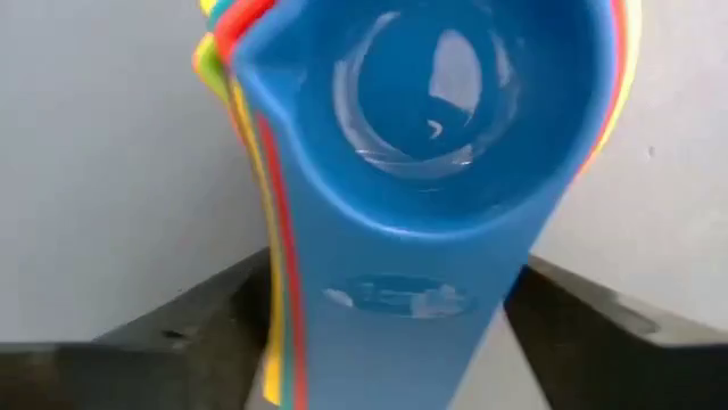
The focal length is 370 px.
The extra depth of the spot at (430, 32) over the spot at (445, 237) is 0.028 m.
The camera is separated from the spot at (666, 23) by 0.161 m.
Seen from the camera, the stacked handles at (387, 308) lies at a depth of 0.084 m.
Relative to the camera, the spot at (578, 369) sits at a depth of 0.072 m.
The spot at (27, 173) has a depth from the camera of 0.127 m.
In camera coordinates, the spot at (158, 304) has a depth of 0.125 m.
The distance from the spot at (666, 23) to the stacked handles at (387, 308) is 0.183 m.
